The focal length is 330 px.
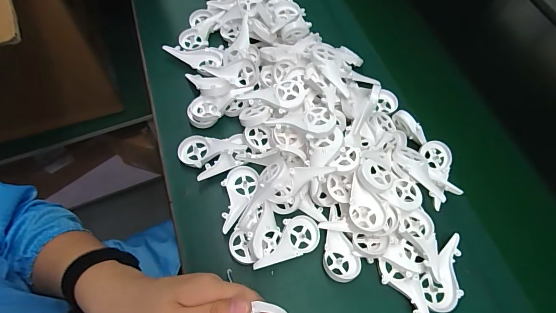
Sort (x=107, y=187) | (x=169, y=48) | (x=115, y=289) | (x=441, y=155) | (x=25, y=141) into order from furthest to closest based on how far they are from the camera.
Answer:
(x=107, y=187) > (x=25, y=141) > (x=169, y=48) > (x=441, y=155) > (x=115, y=289)

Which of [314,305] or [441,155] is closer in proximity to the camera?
[314,305]

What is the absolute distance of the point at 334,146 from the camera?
41.4 cm

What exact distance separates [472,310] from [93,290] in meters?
0.409

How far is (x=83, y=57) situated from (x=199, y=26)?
25.3 cm

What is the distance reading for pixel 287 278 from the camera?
1.302 ft

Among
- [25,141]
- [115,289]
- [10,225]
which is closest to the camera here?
[115,289]

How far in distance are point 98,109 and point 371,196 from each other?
2.107ft

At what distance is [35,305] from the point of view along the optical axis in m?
0.278

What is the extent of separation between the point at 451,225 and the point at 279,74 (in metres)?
0.320

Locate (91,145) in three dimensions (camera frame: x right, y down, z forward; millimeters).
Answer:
(-591, -34, 1039)

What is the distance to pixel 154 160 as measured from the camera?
1049mm

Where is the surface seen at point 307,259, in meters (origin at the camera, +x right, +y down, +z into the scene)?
(0.036, 0.127, 0.403)

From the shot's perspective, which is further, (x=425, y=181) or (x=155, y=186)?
(x=155, y=186)

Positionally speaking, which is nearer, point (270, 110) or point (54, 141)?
point (270, 110)

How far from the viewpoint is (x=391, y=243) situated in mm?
399

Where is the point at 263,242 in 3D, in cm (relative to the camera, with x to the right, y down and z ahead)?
(-1.8, 10.2, 39.1)

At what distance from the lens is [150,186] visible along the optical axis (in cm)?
113.7

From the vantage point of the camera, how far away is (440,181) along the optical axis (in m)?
0.440

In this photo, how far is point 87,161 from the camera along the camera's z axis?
1.066 meters

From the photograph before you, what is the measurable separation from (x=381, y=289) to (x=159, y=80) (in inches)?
17.40

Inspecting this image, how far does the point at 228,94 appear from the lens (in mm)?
488

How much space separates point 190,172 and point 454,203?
0.359 m
